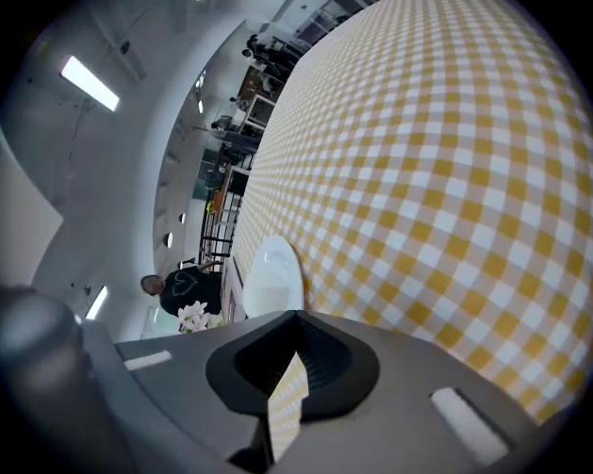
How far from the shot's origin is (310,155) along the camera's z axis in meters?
0.188

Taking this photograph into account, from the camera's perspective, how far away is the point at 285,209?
0.224 metres

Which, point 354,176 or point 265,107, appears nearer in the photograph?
point 354,176

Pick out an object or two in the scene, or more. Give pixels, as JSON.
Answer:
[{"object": "plate", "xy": [273, 276]}]

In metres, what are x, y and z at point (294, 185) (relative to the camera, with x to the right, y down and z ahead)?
(-0.003, -0.080, 0.212)

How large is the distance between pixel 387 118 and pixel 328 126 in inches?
3.51

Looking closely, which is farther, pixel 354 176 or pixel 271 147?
pixel 271 147

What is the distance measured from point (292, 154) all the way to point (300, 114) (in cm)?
10.6

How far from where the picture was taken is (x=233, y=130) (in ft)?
7.833

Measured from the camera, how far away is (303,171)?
19.7 centimetres

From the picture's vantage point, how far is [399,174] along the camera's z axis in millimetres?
87

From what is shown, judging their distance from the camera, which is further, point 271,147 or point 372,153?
point 271,147

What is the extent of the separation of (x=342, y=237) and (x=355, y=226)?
16mm

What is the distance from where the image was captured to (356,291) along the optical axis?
104 mm

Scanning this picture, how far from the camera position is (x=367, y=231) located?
0.105 meters

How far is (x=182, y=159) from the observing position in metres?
3.272

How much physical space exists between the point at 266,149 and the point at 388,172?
0.400 m

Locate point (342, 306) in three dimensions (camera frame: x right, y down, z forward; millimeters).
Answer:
(40, 60, 112)
